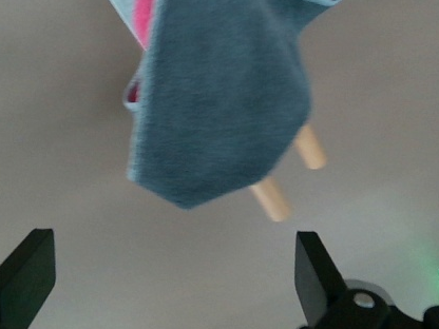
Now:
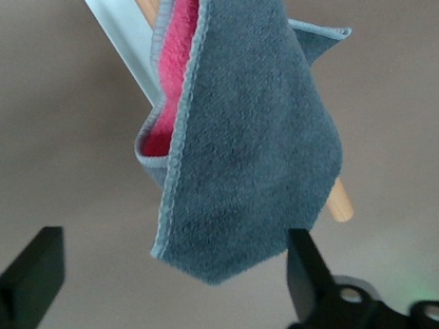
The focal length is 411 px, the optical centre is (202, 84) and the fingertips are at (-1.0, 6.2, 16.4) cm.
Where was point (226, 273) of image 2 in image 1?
[195, 199]
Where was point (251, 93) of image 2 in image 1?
[213, 48]
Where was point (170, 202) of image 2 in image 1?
[139, 135]
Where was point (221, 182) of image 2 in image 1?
[184, 122]
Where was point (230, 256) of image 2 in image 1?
[197, 185]
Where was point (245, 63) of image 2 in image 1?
[206, 23]
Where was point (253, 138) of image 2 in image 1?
[215, 86]
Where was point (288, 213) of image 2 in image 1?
[250, 153]
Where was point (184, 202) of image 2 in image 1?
[152, 136]
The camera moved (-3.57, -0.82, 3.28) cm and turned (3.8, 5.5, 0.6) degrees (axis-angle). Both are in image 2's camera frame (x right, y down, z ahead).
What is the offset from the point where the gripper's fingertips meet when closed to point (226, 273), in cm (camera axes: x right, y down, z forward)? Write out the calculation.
In image 1: (195, 199)
Lens distortion: small
With the camera's turn undone = (195, 199) rotated by (-3.8, -5.5, -0.6) degrees = (156, 230)
Parallax in x = 156 - 226 = -70 px
Pixels from centre = 156 - 202 = -46 px
Depth = (focal length * move right - pixels from centre * move ahead) / parallax = (411 * (-3.57) - (-46) * 3.28) / (-70) = (-1467.27 - (-150.88)) / (-70) = -1316.39 / (-70) = 18.8 cm
Right of the camera = (x - centre x) * depth / focal length = (226 - 202) * 18.8 / 411 = 1.1 cm
Down from the camera = (y - centre y) * depth / focal length = (273 - 84) * 18.8 / 411 = 8.6 cm
Offset = (right, down, depth) - fingertips = (1.1, 8.6, 18.8) - (-1.0, 6.2, 16.4) = (2.1, 2.4, 2.4) cm
Is that point where the fingertips would close? no
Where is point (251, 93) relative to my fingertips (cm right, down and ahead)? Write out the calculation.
In image 1: (213, 48)
Lens distortion: small
With the camera's turn undone = (213, 48) rotated by (-3.8, -5.5, -0.6) degrees = (173, 75)
Parallax in x = 173 - 251 = -78 px
Pixels from centre = 173 - 202 = -29 px
Depth = (focal length * move right - pixels from centre * move ahead) / parallax = (411 * (-3.57) - (-29) * 3.28) / (-78) = (-1467.27 - (-95.12)) / (-78) = -1372.15 / (-78) = 17.6 cm
Right of the camera = (x - centre x) * depth / focal length = (251 - 202) * 17.6 / 411 = 2.1 cm
Down from the camera = (y - centre y) * depth / focal length = (93 - 84) * 17.6 / 411 = 0.4 cm
Offset = (right, down, depth) - fingertips = (2.1, 0.4, 17.6) - (-1.0, 6.2, 16.4) = (3.1, -5.8, 1.2) cm
Is that point where the fingertips would close? no
